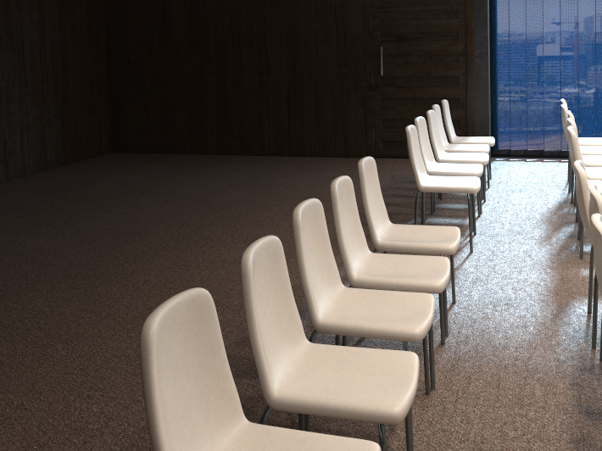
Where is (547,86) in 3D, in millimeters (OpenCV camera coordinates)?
(3087, -1726, 9152)

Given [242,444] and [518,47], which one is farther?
[518,47]

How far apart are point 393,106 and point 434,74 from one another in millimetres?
684

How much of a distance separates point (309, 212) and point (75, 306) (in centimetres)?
212

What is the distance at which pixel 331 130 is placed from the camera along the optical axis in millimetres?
9903

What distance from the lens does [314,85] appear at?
9815 millimetres

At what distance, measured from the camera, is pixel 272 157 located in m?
10.2

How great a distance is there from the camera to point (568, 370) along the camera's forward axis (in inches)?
145

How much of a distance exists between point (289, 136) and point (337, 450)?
26.7 feet

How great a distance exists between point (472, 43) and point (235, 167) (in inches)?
133

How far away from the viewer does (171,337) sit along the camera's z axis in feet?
6.81

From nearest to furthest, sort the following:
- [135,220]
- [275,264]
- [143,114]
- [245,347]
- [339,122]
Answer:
1. [275,264]
2. [245,347]
3. [135,220]
4. [339,122]
5. [143,114]

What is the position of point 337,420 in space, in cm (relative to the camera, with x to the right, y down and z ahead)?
(15, 79, 330)

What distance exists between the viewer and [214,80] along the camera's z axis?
33.6 feet

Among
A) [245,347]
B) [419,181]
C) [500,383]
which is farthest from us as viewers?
[419,181]

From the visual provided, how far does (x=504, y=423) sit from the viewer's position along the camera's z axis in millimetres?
3241

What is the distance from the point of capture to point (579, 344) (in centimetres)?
396

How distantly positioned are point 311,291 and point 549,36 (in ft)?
23.5

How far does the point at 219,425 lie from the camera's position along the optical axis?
2.23m

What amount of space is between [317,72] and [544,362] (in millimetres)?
6628

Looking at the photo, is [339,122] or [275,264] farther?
[339,122]

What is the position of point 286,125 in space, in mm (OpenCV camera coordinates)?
(-203, -1347, 10080)

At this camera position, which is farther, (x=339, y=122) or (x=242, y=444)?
(x=339, y=122)
